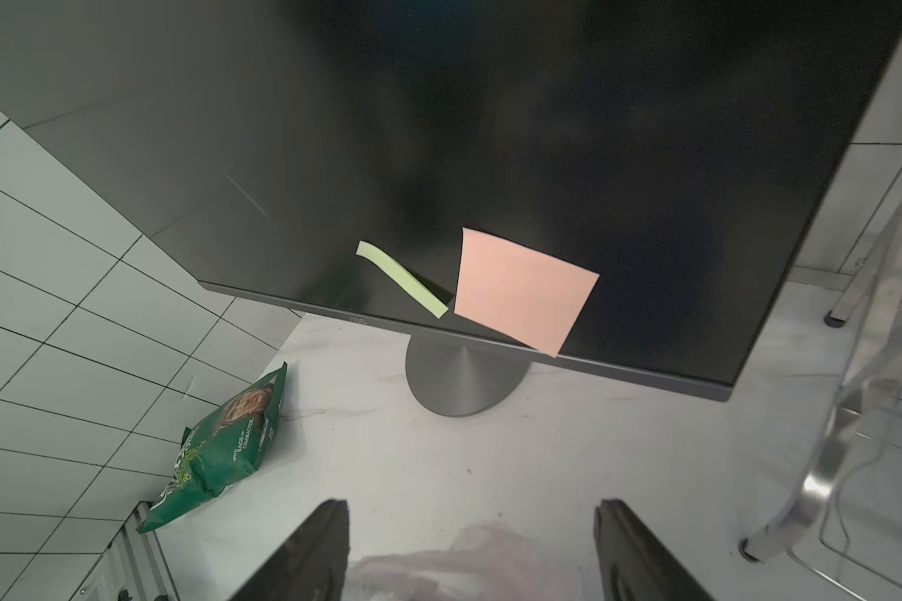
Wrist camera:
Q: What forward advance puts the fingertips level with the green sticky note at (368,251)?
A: Approx. 7.3 in.
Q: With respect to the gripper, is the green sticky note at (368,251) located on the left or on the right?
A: Confirmed: left.
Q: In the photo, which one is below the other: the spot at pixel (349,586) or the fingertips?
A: In the photo, the spot at pixel (349,586) is below the fingertips.
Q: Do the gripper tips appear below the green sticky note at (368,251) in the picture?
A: Yes.
